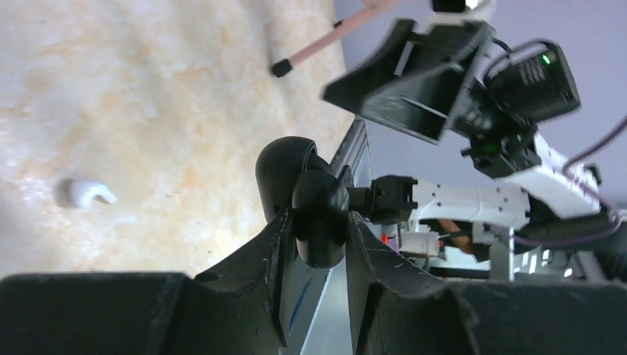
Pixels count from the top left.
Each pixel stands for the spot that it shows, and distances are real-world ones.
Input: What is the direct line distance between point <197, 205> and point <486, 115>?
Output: 0.306 m
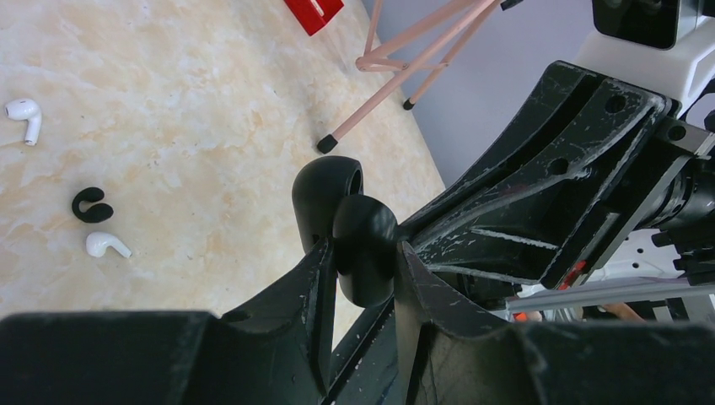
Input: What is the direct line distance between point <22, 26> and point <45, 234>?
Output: 0.160 m
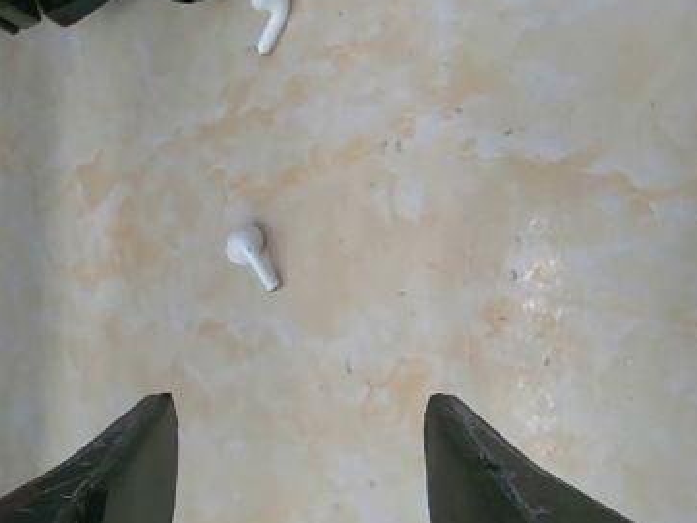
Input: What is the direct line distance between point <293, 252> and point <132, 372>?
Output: 0.139 m
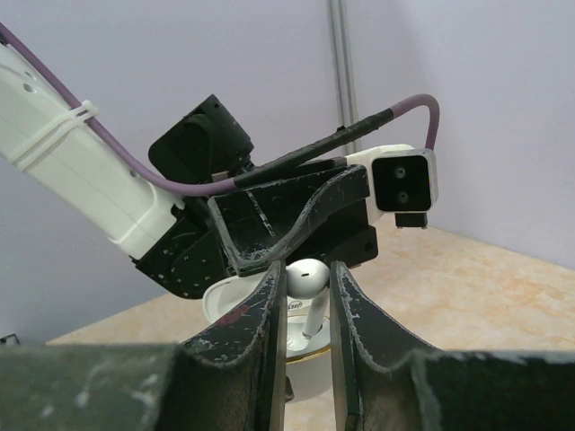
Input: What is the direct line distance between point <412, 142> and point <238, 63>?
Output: 0.381 m
